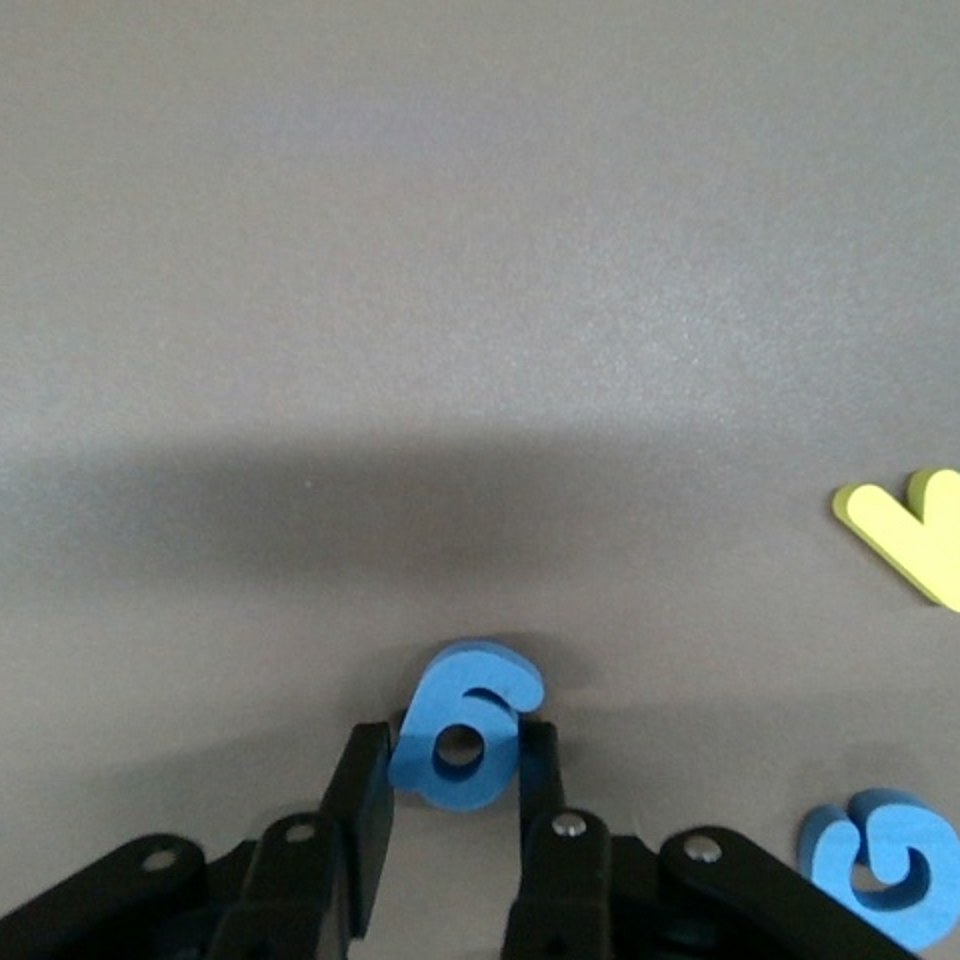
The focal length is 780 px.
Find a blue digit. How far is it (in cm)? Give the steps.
Pixel: (475, 685)
Edge pixels: (437, 804), (497, 645)
Size in the image = √((497 - 437)² + (804 - 645)²) = 170 px
Actual size ≈ 3.2 cm
Depth = focal length × actual size / size in the image = 780 × 3.2 / 170 = 14.7 cm
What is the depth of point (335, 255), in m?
0.15
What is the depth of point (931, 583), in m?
0.15
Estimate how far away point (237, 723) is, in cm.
16.0
